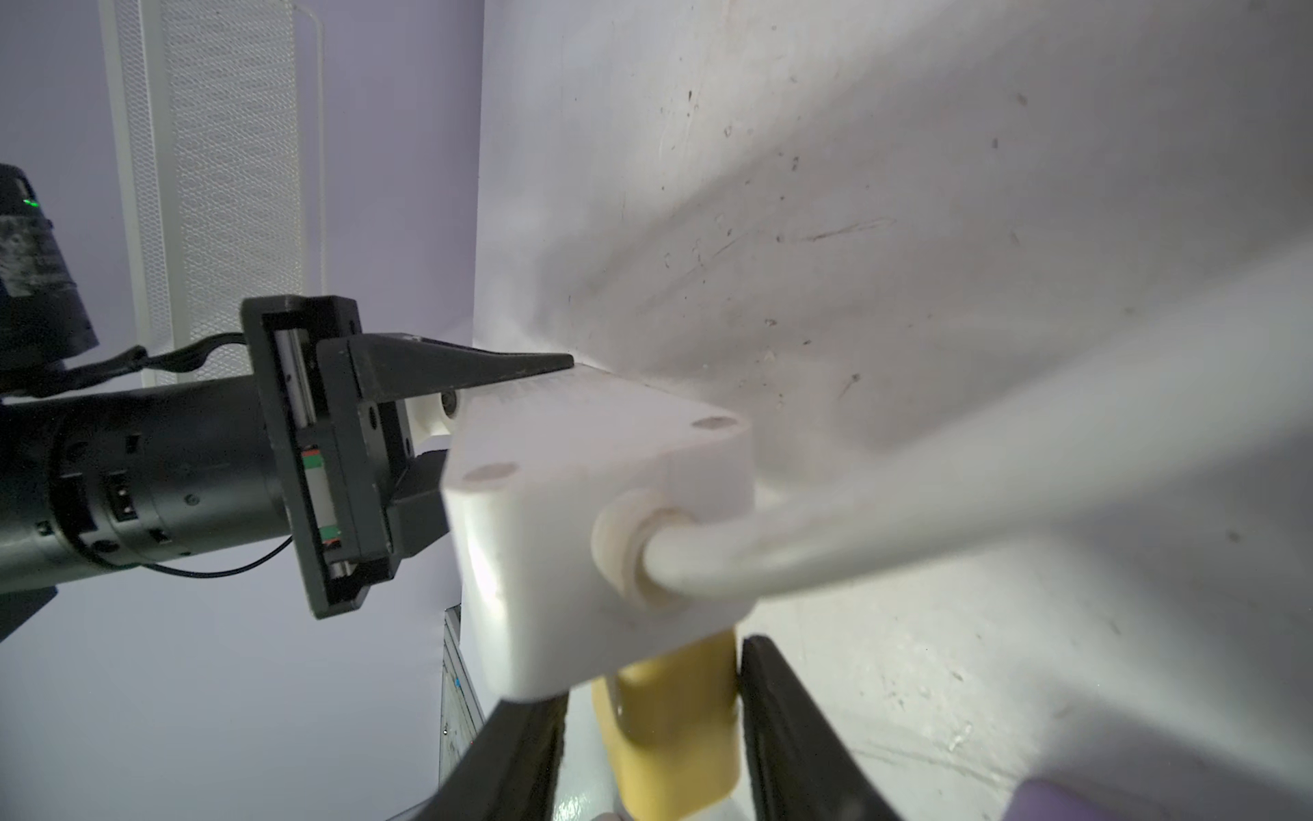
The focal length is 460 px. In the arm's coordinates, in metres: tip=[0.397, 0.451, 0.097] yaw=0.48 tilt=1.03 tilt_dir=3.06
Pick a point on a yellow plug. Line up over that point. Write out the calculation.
Yellow plug: pixel (667, 726)
Where the gripper would land: (652, 667)
Error right in the image ≈ 0.011 m
Error up in the image ≈ -0.003 m
Image right, in the arm's axes = (cos(yaw), sin(yaw)) = (cos(0.48), sin(0.48)) = (0.887, 0.462)
Image up, in the arm's axes = (-sin(yaw), cos(yaw)) = (-0.462, 0.887)
Move = error right × image right + error up × image up = 0.011 × (0.887, 0.462) + (-0.003) × (-0.462, 0.887) = (0.011, 0.002) m
Goal = tip + move = (0.397, 0.451) + (0.011, 0.002) = (0.408, 0.453) m
Distance to move = √(0.011² + 0.002²) = 0.011 m
Lined up before moving (within 0.02 m)? 0.011 < 0.02, so yes
